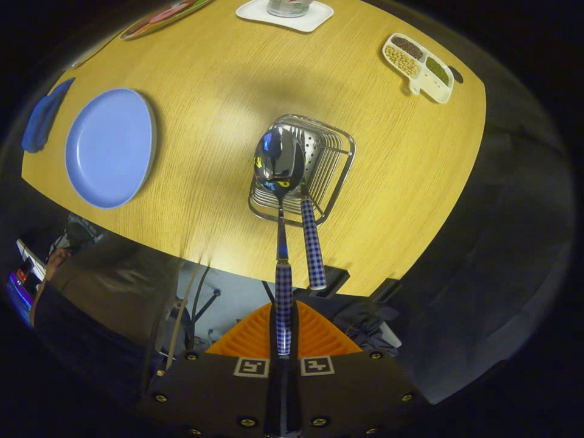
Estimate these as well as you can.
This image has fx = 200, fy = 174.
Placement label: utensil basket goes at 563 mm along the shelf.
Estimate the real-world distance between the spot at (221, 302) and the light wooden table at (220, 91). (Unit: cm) 148.0 centimetres
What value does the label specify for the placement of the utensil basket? 563 mm
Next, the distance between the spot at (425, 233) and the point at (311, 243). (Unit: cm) 33.0 centimetres
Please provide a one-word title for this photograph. Tableware
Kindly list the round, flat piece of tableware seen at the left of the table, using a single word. Plate
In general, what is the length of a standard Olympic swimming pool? A standard Olympic swimming pool is 50 metres long.
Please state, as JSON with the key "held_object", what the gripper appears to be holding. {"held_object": "a spoon with a checkered handle"}
